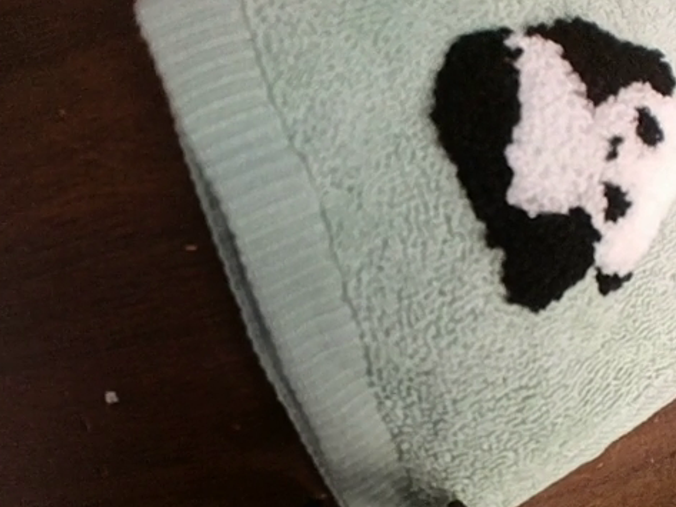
> Give me the range from the camera to point (x=478, y=317).
8.4 cm
> Measure how far point (x=632, y=289) and point (x=237, y=279) are from each other.
8.4 cm
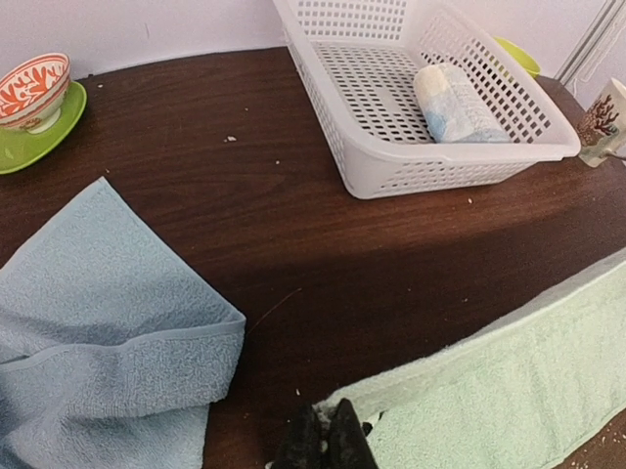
> Give me the range from the camera to point (x=464, y=42).
34.9 cm
> Measure how far point (x=290, y=286) and point (x=296, y=366) are from each other.
6.1 cm
